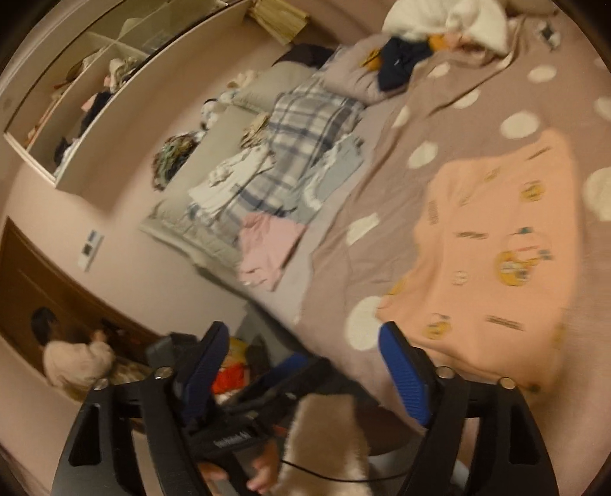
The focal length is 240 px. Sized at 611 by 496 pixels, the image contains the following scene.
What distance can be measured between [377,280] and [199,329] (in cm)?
103.7

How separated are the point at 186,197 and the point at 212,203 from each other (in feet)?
0.60

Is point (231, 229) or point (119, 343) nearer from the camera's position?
point (231, 229)

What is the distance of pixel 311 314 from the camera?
0.35m

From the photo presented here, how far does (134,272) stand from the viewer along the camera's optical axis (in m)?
0.94

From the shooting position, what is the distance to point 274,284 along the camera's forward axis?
1.676ft

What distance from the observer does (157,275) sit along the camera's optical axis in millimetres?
981

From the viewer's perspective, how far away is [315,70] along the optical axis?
966 mm

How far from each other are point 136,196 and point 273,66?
0.98 m

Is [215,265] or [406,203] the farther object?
[215,265]

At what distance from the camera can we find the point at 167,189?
0.87 metres

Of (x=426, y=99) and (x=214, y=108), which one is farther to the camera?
(x=214, y=108)

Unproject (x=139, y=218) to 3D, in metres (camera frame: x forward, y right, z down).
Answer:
(0.947, -0.800, -0.152)

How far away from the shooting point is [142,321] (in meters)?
0.95

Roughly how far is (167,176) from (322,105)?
0.70 metres

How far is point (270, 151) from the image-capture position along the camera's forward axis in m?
0.70

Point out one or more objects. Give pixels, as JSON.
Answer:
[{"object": "person", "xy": [73, 360]}]

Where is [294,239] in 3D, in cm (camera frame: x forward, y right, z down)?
(54.2, -2.5, -1.8)
